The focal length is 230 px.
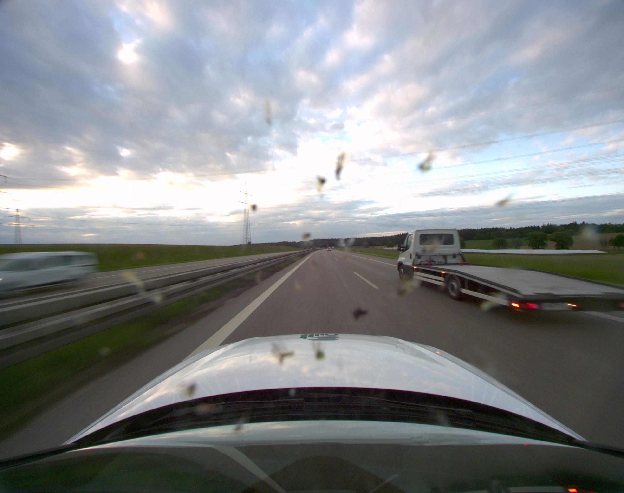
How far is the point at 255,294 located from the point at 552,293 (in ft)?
23.0

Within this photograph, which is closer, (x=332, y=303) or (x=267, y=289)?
(x=332, y=303)

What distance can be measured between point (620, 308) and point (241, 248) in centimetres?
7800

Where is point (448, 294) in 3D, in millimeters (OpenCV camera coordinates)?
(4073, 1496, 7206)

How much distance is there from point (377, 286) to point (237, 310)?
5222 millimetres

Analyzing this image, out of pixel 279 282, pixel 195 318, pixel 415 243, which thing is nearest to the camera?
pixel 195 318

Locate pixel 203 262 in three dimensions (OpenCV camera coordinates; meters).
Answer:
(-14.91, 2.28, 30.75)

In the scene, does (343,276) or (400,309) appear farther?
(343,276)

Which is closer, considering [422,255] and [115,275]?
[422,255]

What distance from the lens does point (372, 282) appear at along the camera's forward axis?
32.5ft

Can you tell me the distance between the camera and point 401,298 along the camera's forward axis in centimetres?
661

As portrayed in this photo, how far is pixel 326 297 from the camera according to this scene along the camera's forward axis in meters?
6.95

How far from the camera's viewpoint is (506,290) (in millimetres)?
4687

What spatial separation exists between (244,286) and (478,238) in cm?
876

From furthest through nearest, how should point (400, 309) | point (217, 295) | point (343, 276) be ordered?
1. point (343, 276)
2. point (217, 295)
3. point (400, 309)

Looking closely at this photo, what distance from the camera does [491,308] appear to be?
5.09m

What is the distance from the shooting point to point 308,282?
10.1 meters

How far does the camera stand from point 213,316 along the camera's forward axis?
17.1 feet

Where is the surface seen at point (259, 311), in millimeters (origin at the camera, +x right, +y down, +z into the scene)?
(-1346, 1555, 5527)

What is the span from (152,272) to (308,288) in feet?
52.6

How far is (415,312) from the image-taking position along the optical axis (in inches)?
205

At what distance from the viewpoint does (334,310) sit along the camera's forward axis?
549 centimetres

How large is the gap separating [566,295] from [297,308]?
5010mm
